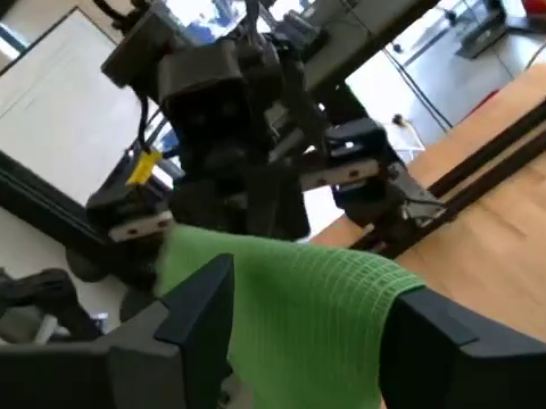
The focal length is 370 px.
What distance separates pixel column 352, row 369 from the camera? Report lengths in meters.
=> 0.089 meters.
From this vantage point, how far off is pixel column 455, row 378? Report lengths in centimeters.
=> 5.8 centimeters.
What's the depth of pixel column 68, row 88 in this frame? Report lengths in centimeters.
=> 260.4 centimeters.
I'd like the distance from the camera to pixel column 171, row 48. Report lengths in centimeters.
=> 24.4 centimeters.
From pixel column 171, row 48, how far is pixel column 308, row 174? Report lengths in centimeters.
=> 12.8 centimeters.
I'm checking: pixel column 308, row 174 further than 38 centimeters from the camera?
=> No.
